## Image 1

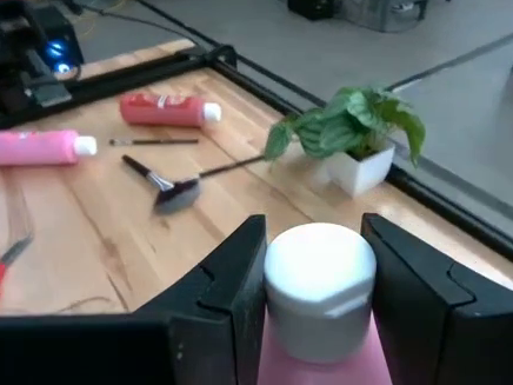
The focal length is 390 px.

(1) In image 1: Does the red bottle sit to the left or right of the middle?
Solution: Left
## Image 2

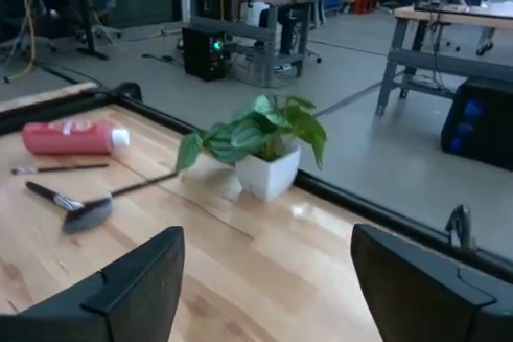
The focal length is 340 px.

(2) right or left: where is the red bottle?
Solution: Left
